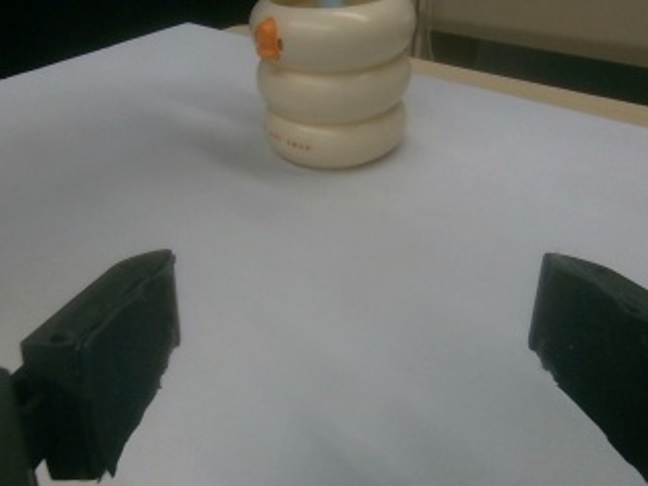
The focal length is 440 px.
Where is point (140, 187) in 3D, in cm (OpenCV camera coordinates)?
(-12.4, -3.8, 29.4)

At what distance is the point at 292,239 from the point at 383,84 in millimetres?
112

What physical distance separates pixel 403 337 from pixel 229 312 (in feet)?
0.270

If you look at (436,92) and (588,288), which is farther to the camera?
(436,92)

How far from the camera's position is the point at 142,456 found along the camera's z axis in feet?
0.524

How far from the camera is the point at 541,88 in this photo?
454 mm

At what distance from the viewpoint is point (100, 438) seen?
6.6cm

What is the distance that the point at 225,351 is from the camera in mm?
194

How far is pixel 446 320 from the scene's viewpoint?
20.4 centimetres

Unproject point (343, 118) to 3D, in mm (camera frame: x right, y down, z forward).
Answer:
(12, -78, 275)

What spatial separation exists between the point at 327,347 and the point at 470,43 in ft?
5.735

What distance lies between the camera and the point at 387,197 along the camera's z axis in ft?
0.914

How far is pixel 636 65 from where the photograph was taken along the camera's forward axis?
1441 millimetres

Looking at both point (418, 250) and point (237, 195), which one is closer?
point (418, 250)

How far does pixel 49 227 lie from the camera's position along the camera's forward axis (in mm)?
264

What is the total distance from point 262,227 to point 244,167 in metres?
0.071

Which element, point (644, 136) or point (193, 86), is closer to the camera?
point (644, 136)
